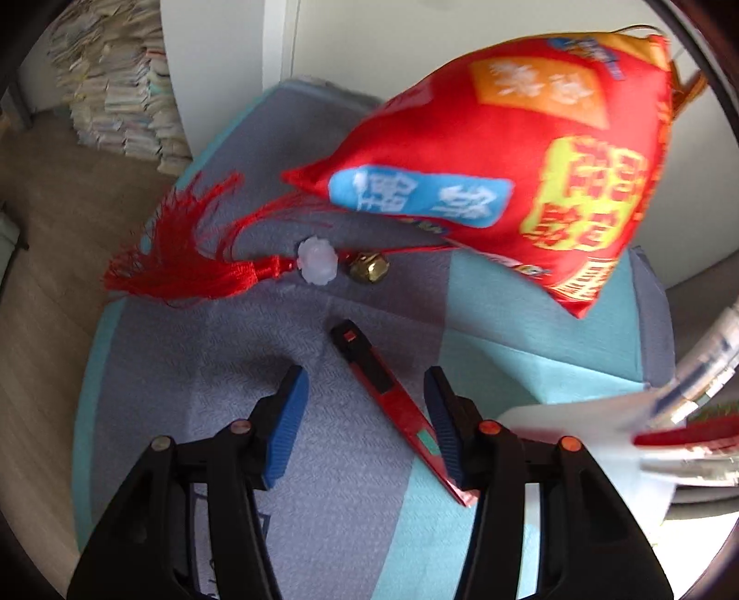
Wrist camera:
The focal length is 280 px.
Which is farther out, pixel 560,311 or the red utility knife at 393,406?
Pixel 560,311.
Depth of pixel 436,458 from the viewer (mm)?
121 mm.
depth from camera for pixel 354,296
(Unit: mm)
140 mm.
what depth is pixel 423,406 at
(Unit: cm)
13.0 cm.
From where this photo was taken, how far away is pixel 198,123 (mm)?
429 mm.
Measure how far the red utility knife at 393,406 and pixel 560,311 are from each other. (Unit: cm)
14.1 cm.
